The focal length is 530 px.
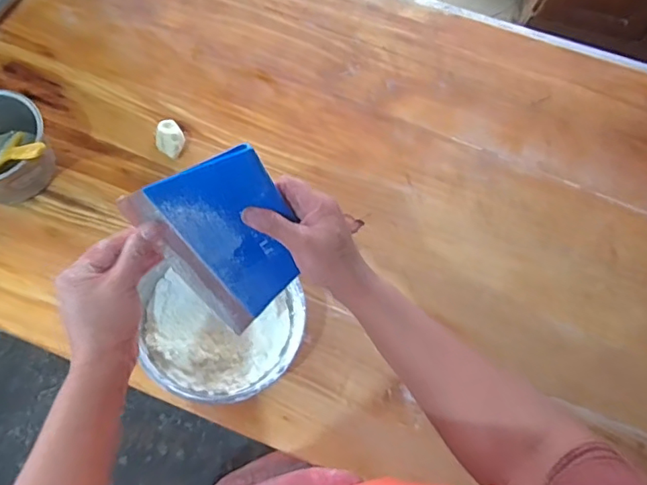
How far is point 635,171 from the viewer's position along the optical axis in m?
0.84

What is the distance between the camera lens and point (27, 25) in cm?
81.4

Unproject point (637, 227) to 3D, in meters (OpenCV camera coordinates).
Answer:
(0.452, -0.026, 0.806)

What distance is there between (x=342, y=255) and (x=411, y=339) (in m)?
0.09

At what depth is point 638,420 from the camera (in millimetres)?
723

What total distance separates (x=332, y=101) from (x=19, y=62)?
0.51m

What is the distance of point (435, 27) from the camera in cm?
91.0

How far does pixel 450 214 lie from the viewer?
2.557 ft

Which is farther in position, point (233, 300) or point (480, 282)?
point (480, 282)

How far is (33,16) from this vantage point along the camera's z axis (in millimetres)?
825

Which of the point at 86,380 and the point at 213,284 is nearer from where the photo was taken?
the point at 86,380

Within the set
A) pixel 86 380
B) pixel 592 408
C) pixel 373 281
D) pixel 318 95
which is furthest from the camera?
pixel 318 95

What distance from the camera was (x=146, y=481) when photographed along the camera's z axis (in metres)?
1.37

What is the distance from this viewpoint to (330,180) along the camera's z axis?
76.5 centimetres

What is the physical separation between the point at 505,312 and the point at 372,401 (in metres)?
0.22

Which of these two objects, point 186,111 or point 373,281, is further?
point 186,111

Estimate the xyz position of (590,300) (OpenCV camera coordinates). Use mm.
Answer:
(365, 77, 771)

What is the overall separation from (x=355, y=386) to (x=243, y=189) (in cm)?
33.0

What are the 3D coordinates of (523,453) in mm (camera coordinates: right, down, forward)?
(145, 152, 415)

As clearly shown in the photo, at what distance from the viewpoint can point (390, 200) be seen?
30.03 inches

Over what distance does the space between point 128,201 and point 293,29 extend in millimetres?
559

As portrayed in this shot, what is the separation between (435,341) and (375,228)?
305mm

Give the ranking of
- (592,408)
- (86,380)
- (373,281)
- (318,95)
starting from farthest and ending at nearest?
(318,95), (592,408), (373,281), (86,380)
